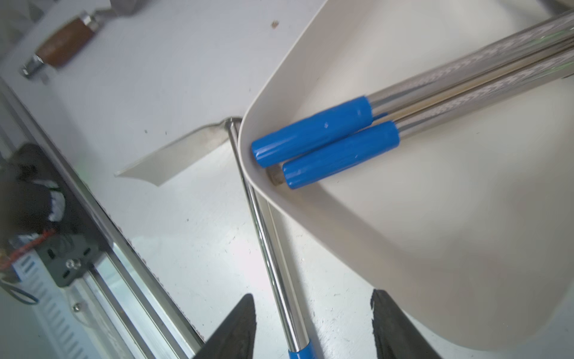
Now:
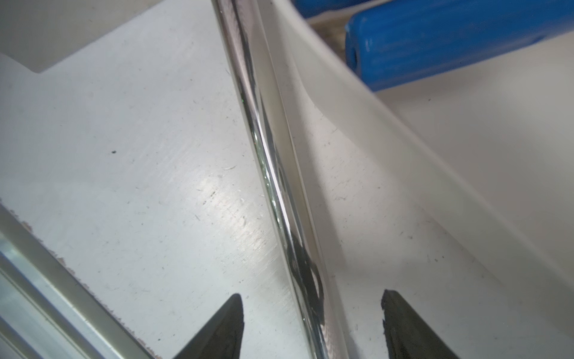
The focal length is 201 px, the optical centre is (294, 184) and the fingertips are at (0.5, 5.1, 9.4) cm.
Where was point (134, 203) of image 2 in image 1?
[195, 245]
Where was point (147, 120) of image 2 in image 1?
[204, 203]
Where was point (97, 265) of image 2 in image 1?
[175, 280]
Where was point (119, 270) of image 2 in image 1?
[185, 283]
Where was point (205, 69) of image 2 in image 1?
[231, 177]
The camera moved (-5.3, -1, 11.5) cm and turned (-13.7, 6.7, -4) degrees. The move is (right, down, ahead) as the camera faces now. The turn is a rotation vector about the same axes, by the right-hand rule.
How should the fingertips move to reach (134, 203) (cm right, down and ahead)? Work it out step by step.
In image 1: (195, 245)
Lens distortion: small
Corrected for the turn = (195, 245) rotated by (13.7, -6.7, 4) degrees = (166, 190)
Parallax in x = 166 - 134 = 32 px
Pixels from centre = 166 - 294 = -128 px
Depth = (focal length · move right - pixels from centre · move ahead) / parallax = (201 · (-5.3) - (-128) · 11.5) / 32 = (-1065.3 - (-1472)) / 32 = 406.7 / 32 = 12.7 cm
Right of the camera = (x - centre x) · depth / focal length = (134 - 294) · 12.7 / 201 = -10.1 cm
Down from the camera = (y - centre y) · depth / focal length = (203 - 184) · 12.7 / 201 = 1.2 cm
Offset = (right, down, depth) - fingertips = (-10.1, 1.2, 12.7) - (0.5, 5.1, 9.4) = (-10.6, -3.9, 3.3) cm
Would closing now pinch that exact spot? no
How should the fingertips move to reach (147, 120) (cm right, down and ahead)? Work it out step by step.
In image 1: (204, 203)
Lens distortion: small, but non-square pixels can throw off triangulation
Estimated depth ≈ 12.4 cm
Right of the camera ≈ -9.1 cm
Down from the camera ≈ -3.7 cm
Offset = (right, down, depth) - fingertips = (-9.1, -3.7, 12.4) - (0.5, 5.1, 9.4) = (-9.6, -8.8, 3.0) cm
Would closing now pinch that exact spot? no
